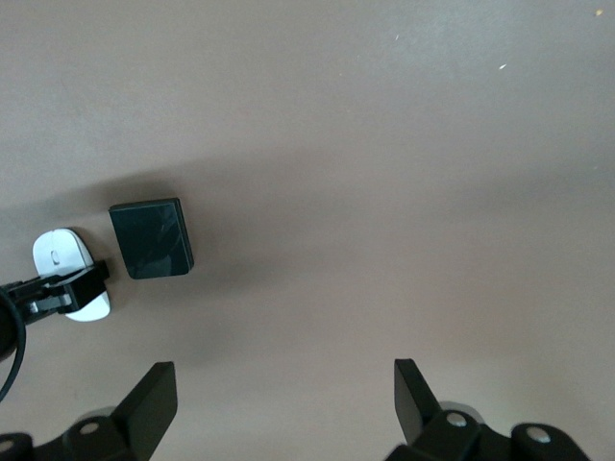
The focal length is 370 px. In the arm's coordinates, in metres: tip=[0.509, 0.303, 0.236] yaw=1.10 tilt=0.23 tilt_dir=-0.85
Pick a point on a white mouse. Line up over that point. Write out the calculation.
White mouse: at (61, 254)
Spot straight below the gripper: (316, 215)
Offset right in the image ~ -0.280 m
Offset up in the image ~ -0.041 m
Image right, in the arm's axes = (cos(yaw), sin(yaw)) = (cos(1.10), sin(1.10)) = (0.454, 0.891)
Image up, in the arm's axes = (-sin(yaw), cos(yaw)) = (-0.891, 0.454)
Move = offset right * image right + offset up * image up = -0.280 * (0.454, 0.891) + (-0.041) * (-0.891, 0.454) = (-0.091, -0.268) m
New position = tip + move = (0.509, 0.303) + (-0.091, -0.268) = (0.418, 0.035) m
Length of the move = sqrt((-0.091)**2 + (-0.268)**2) = 0.283 m
Lined up before moving (within 0.02 m)? 0.283 >= 0.02, so no
